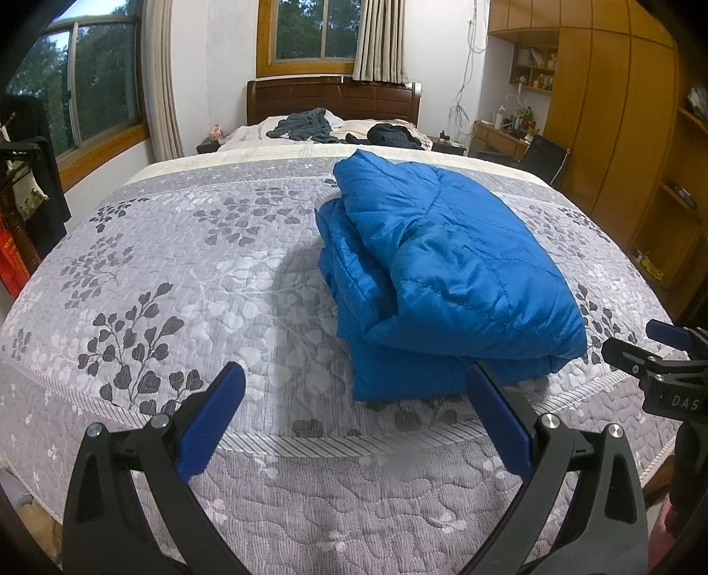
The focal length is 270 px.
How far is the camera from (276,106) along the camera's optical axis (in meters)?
1.968

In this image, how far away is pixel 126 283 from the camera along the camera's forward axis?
247 mm

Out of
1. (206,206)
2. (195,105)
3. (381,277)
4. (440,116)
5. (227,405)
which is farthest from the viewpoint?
(440,116)

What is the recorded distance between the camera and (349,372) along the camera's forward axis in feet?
0.672

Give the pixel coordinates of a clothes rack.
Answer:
(27,186)

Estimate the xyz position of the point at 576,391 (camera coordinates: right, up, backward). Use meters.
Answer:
(0.227, -0.102, -0.198)

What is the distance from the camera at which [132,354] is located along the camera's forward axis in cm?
18.8

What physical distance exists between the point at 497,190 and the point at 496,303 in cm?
51.0

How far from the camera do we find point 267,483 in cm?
14.0

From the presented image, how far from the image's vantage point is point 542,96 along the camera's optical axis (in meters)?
1.550

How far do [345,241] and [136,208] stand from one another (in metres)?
0.482

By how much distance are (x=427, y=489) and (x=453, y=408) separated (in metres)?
0.066

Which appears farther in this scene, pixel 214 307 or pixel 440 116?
pixel 440 116

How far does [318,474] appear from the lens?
0.148 m

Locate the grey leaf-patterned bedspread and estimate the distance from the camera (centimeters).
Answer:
(177, 266), 27.7 centimeters

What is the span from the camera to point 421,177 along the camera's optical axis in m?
0.245

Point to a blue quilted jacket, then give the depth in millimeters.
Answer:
(447,274), 121 millimeters

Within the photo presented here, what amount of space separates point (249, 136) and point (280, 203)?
1.923 meters

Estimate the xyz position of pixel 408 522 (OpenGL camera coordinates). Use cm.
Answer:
(3.4, -14.9, -12.7)

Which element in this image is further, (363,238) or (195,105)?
(195,105)
